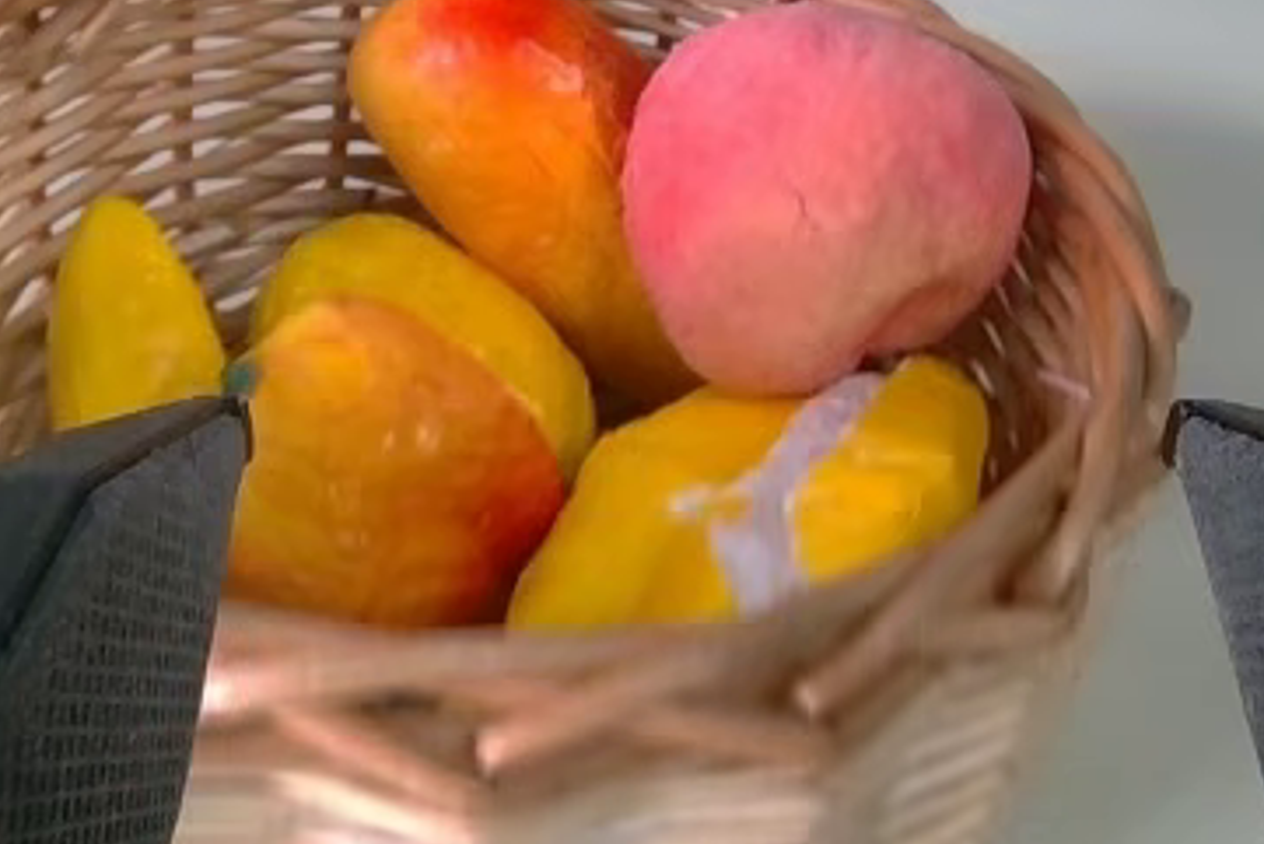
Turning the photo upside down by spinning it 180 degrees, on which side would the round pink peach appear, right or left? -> left
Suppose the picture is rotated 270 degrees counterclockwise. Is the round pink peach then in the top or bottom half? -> bottom
